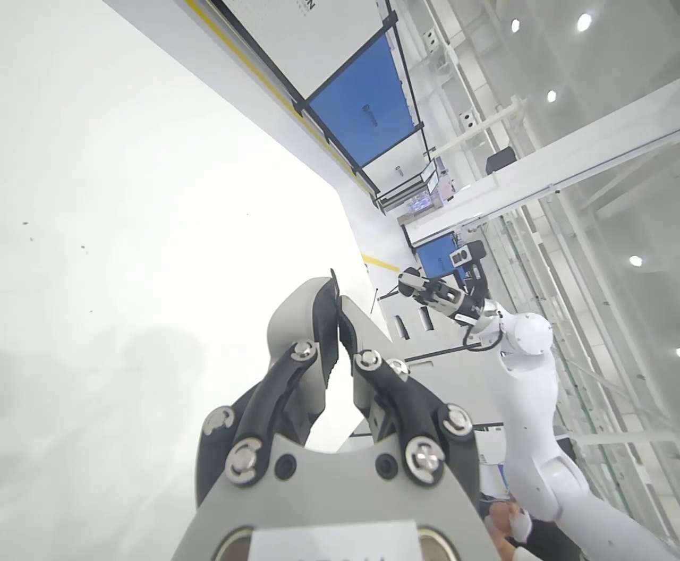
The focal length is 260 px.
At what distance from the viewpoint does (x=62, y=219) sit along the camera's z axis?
17.3cm

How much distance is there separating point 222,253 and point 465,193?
12.739ft

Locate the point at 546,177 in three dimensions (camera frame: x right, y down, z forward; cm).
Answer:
(244.9, -137.4, 272.5)

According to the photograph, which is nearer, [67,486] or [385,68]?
[67,486]

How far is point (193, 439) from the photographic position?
0.201m

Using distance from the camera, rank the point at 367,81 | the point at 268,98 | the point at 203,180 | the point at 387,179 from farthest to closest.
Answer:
the point at 387,179, the point at 367,81, the point at 268,98, the point at 203,180

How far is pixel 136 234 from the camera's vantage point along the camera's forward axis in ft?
0.711

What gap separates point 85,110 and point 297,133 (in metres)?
2.167

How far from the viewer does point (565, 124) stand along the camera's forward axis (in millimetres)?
3141

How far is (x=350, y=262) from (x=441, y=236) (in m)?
3.750

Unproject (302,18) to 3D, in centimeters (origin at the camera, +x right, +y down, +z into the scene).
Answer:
(-21.0, -178.2, 149.7)

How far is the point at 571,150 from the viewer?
254.4cm

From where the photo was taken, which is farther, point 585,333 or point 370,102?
point 585,333

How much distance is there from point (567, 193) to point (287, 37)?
426.7 centimetres

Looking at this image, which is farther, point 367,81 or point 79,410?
point 367,81

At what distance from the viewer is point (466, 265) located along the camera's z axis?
1.482 ft

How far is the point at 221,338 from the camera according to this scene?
0.838 feet

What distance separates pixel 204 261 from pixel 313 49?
2235 mm

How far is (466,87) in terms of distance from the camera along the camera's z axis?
383.6 cm

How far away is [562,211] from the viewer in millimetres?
3591

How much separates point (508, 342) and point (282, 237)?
0.437 metres

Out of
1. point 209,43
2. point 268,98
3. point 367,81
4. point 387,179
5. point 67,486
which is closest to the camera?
point 67,486

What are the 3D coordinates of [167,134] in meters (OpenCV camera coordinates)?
(-0.197, -0.190, 0.279)
